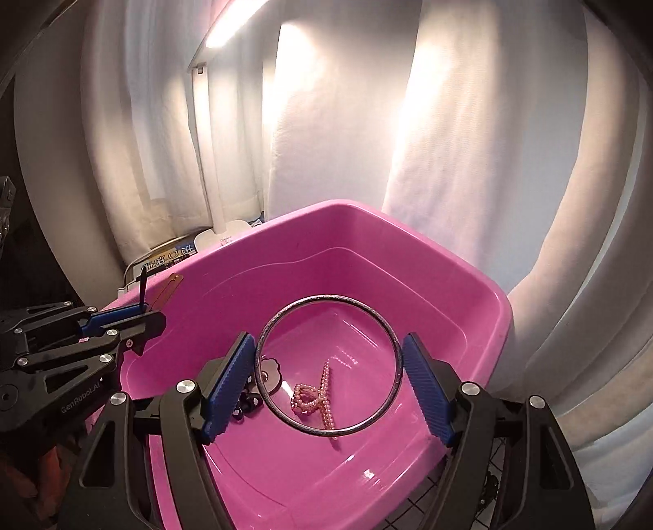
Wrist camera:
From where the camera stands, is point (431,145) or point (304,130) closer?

point (431,145)

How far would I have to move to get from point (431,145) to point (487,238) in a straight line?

0.10m

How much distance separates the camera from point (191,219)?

0.51m

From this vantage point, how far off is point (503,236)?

0.19m

